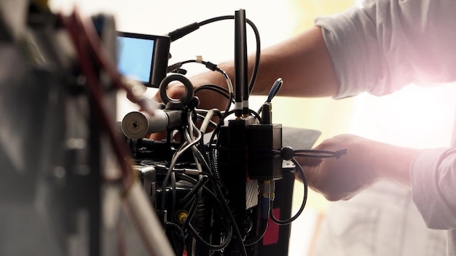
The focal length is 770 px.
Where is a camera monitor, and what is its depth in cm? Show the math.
Pixel: (143, 57)
Opposite edges: (117, 36), (165, 76)
Size in the image = √((165 - 117)² + (76 - 36)²) = 62 px
True size ≈ 10.7 cm
Depth = focal length · true size / size in the image = 770 · 10.7 / 62 = 132.9 cm
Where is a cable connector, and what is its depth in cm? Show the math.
Pixel: (183, 31)
Opposite edges: (170, 37), (199, 24)
Size in the image = √((199 - 170)² + (37 - 24)²) = 32 px
True size ≈ 5.9 cm
Depth = focal length · true size / size in the image = 770 · 5.9 / 32 = 142.0 cm
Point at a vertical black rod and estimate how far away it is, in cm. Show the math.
Pixel: (240, 65)
Opposite edges: (240, 9), (241, 115)
Size in the image = √((241 - 240)² + (115 - 9)²) = 106 px
True size ≈ 16.6 cm
Depth = focal length · true size / size in the image = 770 · 16.6 / 106 = 120.6 cm
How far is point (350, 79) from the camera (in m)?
2.032
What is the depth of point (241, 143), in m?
1.175
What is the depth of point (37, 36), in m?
0.771
